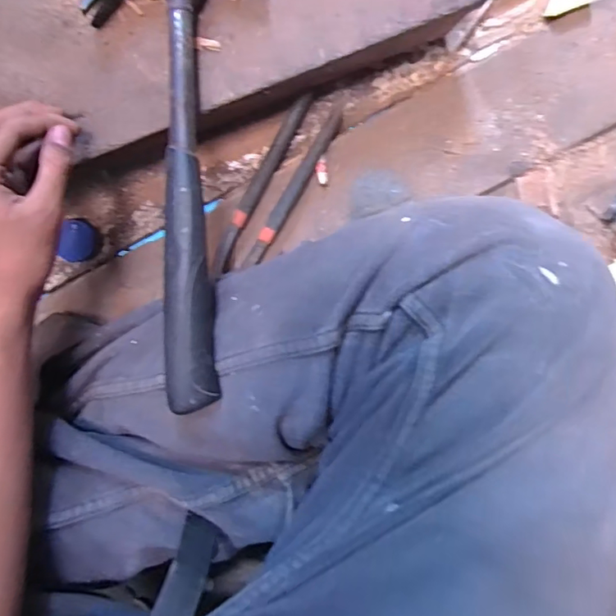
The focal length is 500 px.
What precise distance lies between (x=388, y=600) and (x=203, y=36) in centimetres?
36.0

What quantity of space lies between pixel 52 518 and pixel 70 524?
1.2 cm

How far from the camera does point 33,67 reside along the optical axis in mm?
321

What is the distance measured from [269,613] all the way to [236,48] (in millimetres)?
356

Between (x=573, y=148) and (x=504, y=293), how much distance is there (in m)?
0.28

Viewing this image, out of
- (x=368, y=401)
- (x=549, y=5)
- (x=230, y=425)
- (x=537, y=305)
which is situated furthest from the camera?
(x=549, y=5)

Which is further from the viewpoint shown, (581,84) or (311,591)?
(581,84)

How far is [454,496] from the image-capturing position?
28.3 cm

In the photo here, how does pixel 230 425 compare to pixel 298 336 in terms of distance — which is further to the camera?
pixel 230 425

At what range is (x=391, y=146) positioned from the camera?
42.9 centimetres

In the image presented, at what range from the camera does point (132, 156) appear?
41.7 centimetres

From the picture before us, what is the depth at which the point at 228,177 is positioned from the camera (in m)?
0.43

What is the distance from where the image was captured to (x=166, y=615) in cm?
32.3

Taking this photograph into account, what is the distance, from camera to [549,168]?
1.498 feet

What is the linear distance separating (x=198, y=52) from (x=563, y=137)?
1.060 ft

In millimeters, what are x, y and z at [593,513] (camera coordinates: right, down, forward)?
(135, 95, 289)

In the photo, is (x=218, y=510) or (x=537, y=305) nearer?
(x=537, y=305)

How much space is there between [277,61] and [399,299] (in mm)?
195

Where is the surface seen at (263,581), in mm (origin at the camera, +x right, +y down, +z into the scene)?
(-30, 154, 322)

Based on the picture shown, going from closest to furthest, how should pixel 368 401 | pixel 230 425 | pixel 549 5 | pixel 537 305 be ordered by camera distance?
pixel 537 305 < pixel 368 401 < pixel 230 425 < pixel 549 5

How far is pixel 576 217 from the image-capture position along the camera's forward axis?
473mm

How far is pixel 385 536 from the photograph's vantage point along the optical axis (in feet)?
0.97

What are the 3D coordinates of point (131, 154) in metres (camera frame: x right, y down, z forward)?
(-0.160, -0.139, 0.416)
